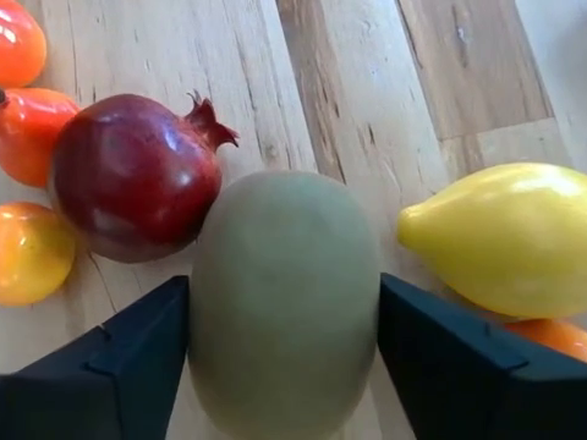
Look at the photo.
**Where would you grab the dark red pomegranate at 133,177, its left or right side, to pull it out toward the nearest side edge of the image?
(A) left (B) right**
(A)

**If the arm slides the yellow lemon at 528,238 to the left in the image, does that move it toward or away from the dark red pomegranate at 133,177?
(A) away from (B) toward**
(B)

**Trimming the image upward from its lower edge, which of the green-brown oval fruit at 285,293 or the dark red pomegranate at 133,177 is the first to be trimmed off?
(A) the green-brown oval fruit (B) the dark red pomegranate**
(A)

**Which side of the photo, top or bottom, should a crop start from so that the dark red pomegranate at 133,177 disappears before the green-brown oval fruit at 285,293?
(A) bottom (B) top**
(B)

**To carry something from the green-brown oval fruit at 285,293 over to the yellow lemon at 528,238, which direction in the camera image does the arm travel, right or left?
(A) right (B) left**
(A)

